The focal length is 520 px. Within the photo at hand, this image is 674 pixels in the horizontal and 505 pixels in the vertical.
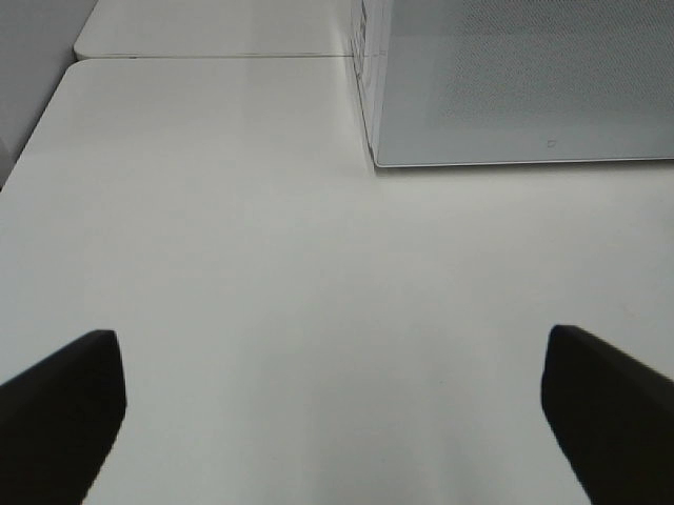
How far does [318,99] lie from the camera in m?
0.594

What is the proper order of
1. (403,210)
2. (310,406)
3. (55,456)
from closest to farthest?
(55,456), (310,406), (403,210)

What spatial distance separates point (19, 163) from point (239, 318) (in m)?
0.321

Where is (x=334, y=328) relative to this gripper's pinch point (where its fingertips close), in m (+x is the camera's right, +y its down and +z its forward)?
(0.000, 0.043, 0.269)

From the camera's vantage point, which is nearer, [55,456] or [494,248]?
[55,456]

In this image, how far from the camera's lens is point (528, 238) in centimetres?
43.8

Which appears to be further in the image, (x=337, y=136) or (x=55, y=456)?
(x=337, y=136)

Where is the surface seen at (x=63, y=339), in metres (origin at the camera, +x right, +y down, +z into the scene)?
(-0.202, 0.082, 0.390)

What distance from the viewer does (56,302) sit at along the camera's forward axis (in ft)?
1.364

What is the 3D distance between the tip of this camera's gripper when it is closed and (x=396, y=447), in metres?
0.237

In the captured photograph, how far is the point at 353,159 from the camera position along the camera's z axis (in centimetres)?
52.1

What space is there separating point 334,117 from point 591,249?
289mm

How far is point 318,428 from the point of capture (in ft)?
1.113

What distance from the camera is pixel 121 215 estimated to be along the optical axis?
0.482 m

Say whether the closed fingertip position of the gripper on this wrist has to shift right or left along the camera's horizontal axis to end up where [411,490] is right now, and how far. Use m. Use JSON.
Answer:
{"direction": "right", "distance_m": 0.045}

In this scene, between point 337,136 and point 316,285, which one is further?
point 337,136

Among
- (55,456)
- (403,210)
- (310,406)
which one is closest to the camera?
(55,456)

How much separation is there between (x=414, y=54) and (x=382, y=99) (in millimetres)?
51

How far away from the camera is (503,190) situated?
0.477 meters

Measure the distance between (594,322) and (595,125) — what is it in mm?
183

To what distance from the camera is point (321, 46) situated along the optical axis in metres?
0.675

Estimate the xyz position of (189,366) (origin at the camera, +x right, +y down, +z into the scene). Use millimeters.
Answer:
(-104, 98, 372)

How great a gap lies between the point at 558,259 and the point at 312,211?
0.212 meters

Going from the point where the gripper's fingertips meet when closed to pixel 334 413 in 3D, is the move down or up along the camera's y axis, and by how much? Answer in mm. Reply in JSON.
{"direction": "down", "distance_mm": 91}

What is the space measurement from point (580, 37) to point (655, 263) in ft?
0.611

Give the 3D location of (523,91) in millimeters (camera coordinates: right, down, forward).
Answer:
(158, -116, 437)

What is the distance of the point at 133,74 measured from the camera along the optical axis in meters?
0.654
